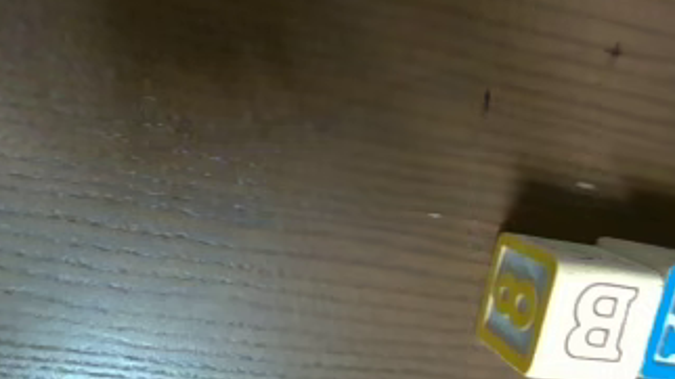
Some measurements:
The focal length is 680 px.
what is distance of point (42, 82) to the camera
Answer: From the lens, point (42, 82) is about 14.8 centimeters away.
Does the camera see point (447, 296) from a shorter distance than point (59, 55)? (yes/no)
Answer: No
Which of point (550, 239) and point (120, 68) is at the greater distance from the camera?
Answer: Out of point (550, 239) and point (120, 68), the one further from the camera is point (550, 239).
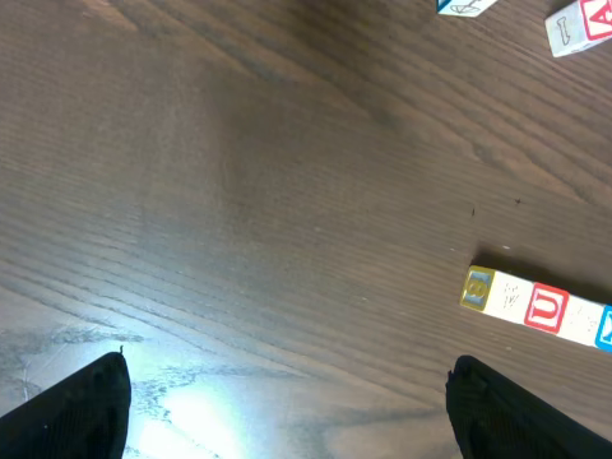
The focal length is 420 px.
what is distance of point (103, 184) to the camera
Answer: From the lens, point (103, 184) is about 25.0 centimeters away.
Which of point (589, 56) and point (29, 225) is at the greater distance from the camera?
Answer: Out of point (589, 56) and point (29, 225), the one further from the camera is point (589, 56).
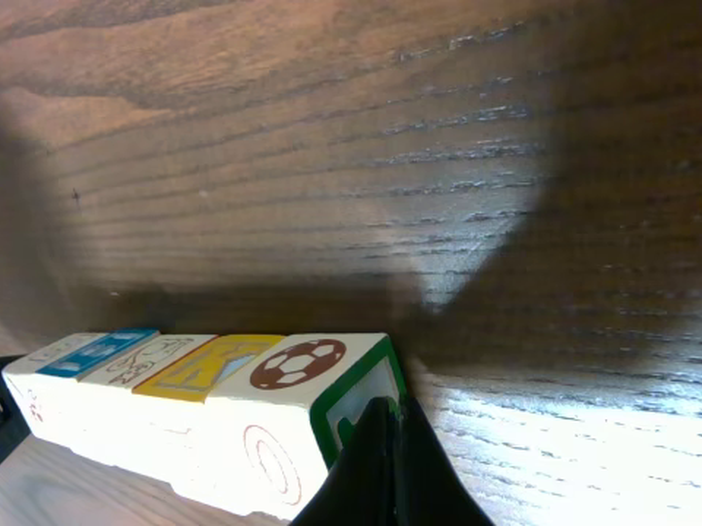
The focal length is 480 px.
what is distance of point (683, 219) to the camera
Answer: From the lens, point (683, 219) is about 6.7 centimeters away.
Which of point (331, 253) and point (47, 116) is at the greater distance from the camera?
Answer: Out of point (331, 253) and point (47, 116), the one further from the camera is point (47, 116).
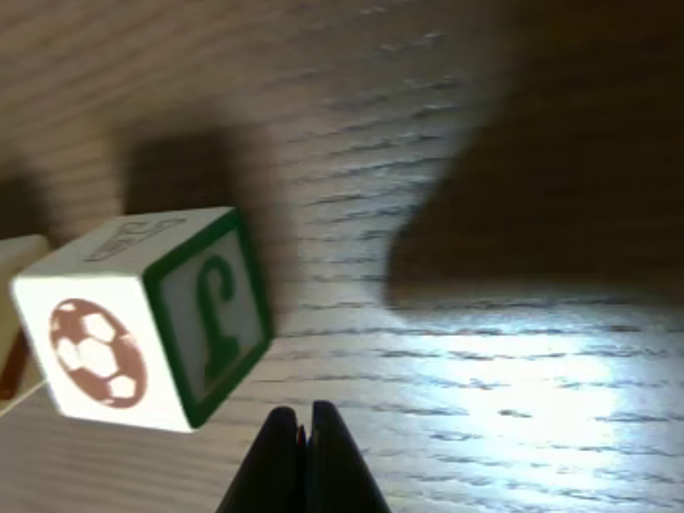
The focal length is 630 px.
what is distance of point (570, 65) to the camera
Answer: From the lens, point (570, 65) is about 8.6 centimeters away.
Which of point (525, 418) and point (548, 57) is at the greater distance from the camera?
Answer: Out of point (525, 418) and point (548, 57), the one further from the camera is point (525, 418).
